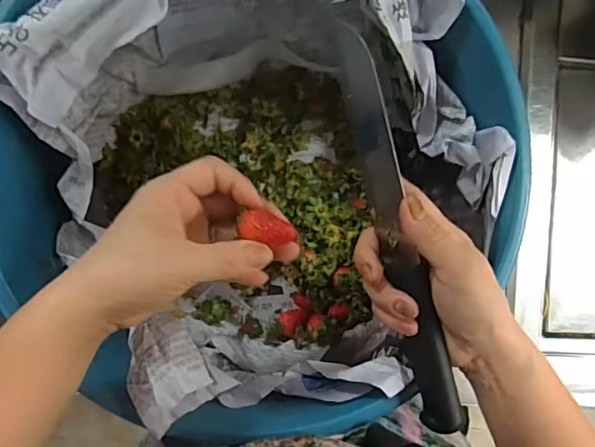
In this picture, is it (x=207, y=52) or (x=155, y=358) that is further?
(x=207, y=52)

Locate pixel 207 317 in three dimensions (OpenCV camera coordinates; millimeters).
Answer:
(-83, 89, 463)

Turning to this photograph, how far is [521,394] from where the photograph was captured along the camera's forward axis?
0.296m

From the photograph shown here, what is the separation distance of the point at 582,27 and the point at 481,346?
40.7 cm

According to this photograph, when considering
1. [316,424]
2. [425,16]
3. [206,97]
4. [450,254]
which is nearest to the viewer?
[450,254]

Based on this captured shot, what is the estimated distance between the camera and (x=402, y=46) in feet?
1.170

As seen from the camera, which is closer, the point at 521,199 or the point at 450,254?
the point at 450,254

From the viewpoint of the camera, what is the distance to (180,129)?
18.53 inches

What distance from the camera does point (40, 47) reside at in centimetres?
32.8

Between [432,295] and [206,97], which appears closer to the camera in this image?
[432,295]

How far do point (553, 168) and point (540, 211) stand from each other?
4.6cm

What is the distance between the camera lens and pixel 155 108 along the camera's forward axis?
1.551 feet

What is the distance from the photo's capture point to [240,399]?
1.181 ft

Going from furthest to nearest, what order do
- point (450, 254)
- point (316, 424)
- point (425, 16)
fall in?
point (425, 16) > point (316, 424) > point (450, 254)

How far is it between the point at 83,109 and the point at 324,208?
0.208 meters

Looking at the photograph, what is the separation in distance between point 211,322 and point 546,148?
0.372 metres

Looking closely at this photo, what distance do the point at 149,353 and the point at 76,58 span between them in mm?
197

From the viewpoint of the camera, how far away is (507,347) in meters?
0.292

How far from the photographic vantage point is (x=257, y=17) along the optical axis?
454 millimetres

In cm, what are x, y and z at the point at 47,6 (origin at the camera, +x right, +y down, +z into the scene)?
(-14.9, -12.8, 32.6)

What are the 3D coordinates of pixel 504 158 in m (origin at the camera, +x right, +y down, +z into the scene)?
(0.143, -0.043, 0.347)

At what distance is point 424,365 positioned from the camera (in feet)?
1.043

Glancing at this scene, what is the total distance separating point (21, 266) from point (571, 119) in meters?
0.521
